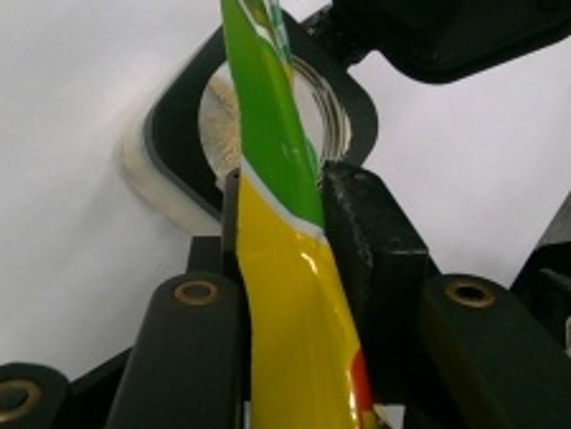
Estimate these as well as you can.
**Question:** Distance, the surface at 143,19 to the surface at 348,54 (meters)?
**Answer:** Around 0.108 meters.

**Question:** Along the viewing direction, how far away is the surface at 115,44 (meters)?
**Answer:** Around 0.251 meters.

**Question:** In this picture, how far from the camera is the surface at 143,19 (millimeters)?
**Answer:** Around 257 millimeters.

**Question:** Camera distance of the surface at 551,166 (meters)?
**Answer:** Around 0.376 meters.

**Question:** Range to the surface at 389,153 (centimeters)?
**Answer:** Around 32.0 centimeters.

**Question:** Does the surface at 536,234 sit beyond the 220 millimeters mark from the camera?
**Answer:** Yep.

